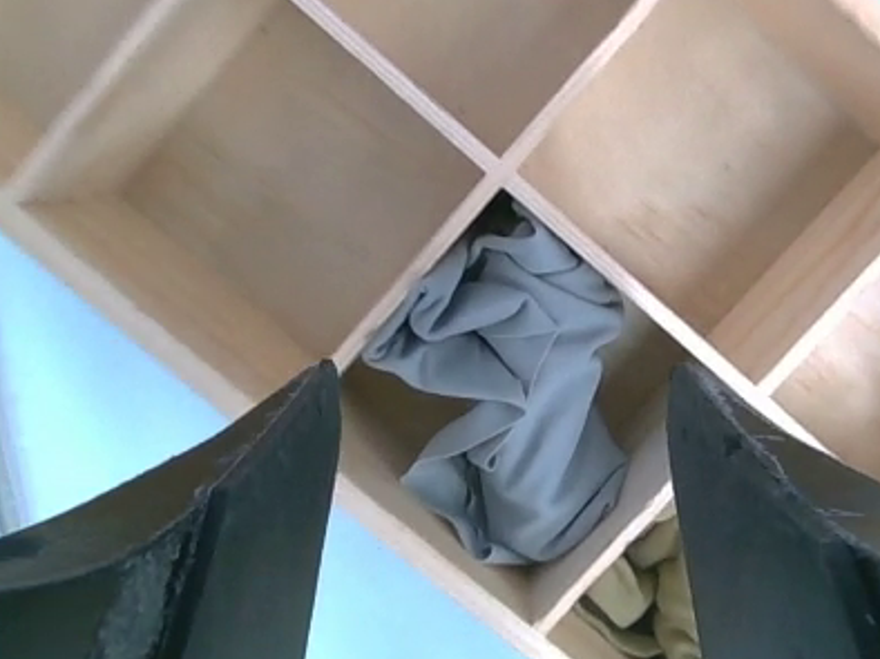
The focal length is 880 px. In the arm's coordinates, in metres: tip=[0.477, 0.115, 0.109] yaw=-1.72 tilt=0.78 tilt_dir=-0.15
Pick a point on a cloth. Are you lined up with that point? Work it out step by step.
Cloth: pixel (505, 329)
Going straight down, the gripper lands at: (502, 332)
Offset right in the image ≈ 0.001 m
Offset up in the image ≈ 0.001 m
Image right, in the arm's axes = (cos(yaw), sin(yaw)) = (cos(-1.72), sin(-1.72)) = (-0.149, -0.989)
Image up, in the arm's axes = (-sin(yaw), cos(yaw)) = (0.989, -0.149)
Move = offset right × image right + offset up × image up = 0.001 × (-0.149, -0.989) + 0.001 × (0.989, -0.149) = (0.001, -0.001) m
Goal = tip + move = (0.477, 0.115) + (0.001, -0.001) = (0.478, 0.114) m
Distance to move = √(0.001² + (-0.001)²) = 0.001 m
Lined up (within 0.02 m)? 0.001 < 0.02, so yes
